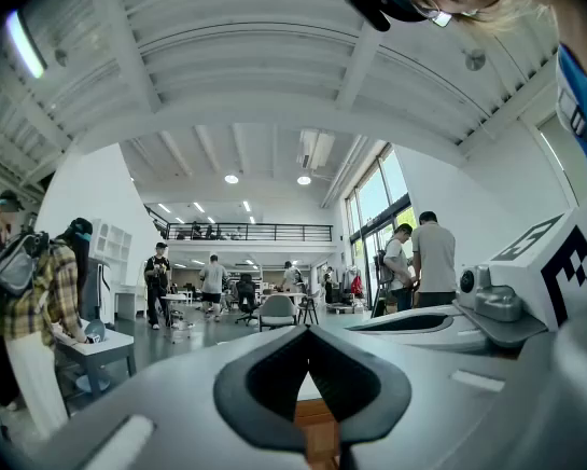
How far away does the surface at (372, 233) sit from the point where this was shot? In meters, please. Tell me briefly.
4.60 meters.
distance camera the surface at (279, 323)
In meters, please. Tell me briefly.
Approximately 1.89 meters.
Of the surface at (332, 161) and the surface at (257, 235), which lies nearer to the camera? Tell me briefly.
The surface at (332, 161), it seems.
How far is the surface at (331, 219) to the surface at (332, 161)? In meters, please. Tell me briefly.
About 2.62 meters, straight-line.
For my depth test, please say which of the surface at (331, 219) and the surface at (371, 164) is the farther object. Tell me briefly.
The surface at (331, 219) is the farther one.
Need depth of the surface at (185, 163) from the camera. In meters, please. Tell me briefly.
Maybe 6.23 meters.
Checking: how far is the surface at (372, 233) from the surface at (279, 323)? In meters, please. Tell me briefly.
It's about 3.92 meters.
